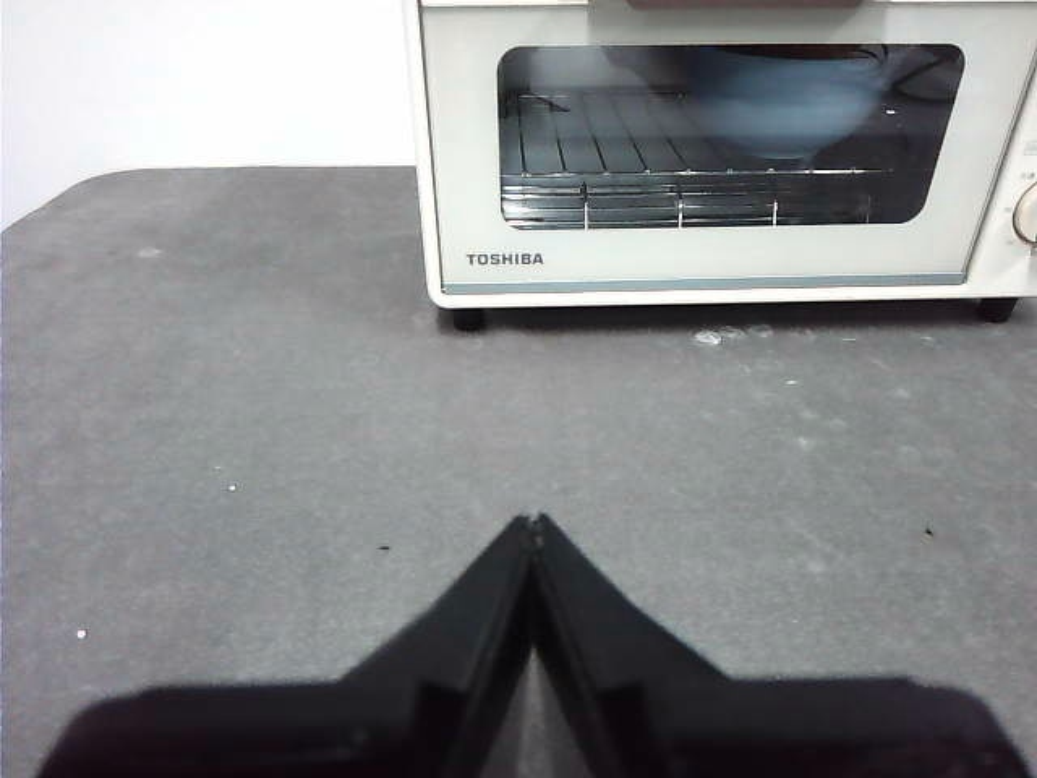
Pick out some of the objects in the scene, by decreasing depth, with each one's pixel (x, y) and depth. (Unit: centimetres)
1. blue bowl: [767, 106]; 36.0 cm
2. white toaster oven: [475, 57]; 34.0 cm

